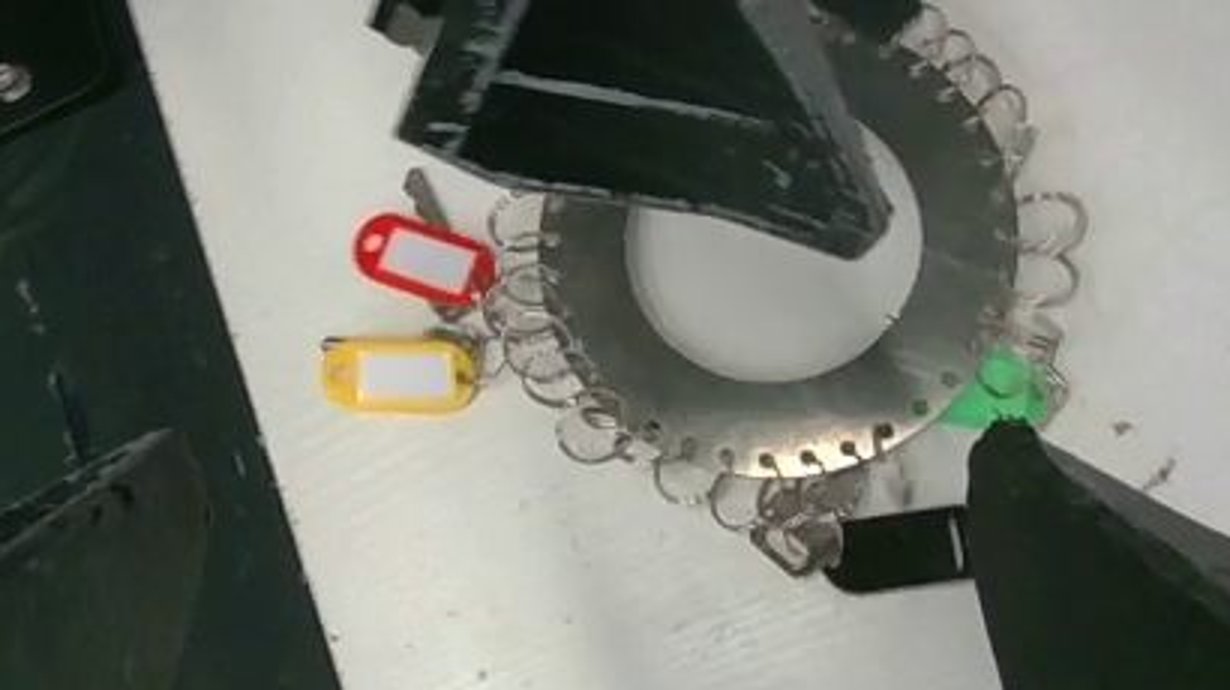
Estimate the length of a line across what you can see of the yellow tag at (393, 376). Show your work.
Physical size ≈ 5.0 cm
Edges: (322, 376), (478, 376)
Size in the image = 478 − 322 = 156 px
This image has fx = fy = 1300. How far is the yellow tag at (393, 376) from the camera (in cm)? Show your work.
Distance from the camera = focal length × physical size ÷ size in the image = 1300 × 5.0 ÷ 156 = 41.7 cm
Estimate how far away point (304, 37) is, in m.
0.438
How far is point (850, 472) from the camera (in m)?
0.363
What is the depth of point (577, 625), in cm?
36.9
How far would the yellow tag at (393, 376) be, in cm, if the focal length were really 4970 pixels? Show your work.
Distance from the camera = focal length × physical size ÷ size in the image = 4970 × 5.0 ÷ 156 = 159.3 cm
